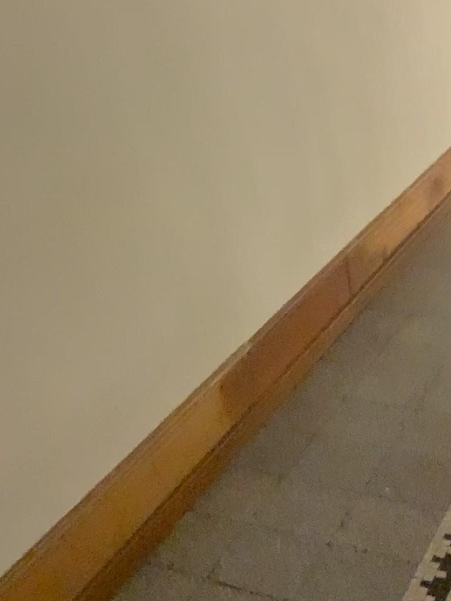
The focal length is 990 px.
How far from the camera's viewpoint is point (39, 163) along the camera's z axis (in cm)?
194

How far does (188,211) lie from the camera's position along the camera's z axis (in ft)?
8.06

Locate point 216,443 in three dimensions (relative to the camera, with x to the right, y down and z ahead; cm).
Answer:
(-2, 36, 261)

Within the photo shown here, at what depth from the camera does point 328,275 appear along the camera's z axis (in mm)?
3210

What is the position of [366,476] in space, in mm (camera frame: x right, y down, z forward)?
(337, 421, 2503)

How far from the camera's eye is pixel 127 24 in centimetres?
216

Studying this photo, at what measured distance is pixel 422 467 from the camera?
8.24ft

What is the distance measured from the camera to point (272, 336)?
2.87 m

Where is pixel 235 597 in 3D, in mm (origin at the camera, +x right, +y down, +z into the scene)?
(17, 613, 2160)

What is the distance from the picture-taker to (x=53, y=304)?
2.02 metres

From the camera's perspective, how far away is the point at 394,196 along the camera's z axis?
3755 millimetres

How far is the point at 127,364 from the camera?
7.52 ft

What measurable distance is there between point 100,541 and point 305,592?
17.4 inches
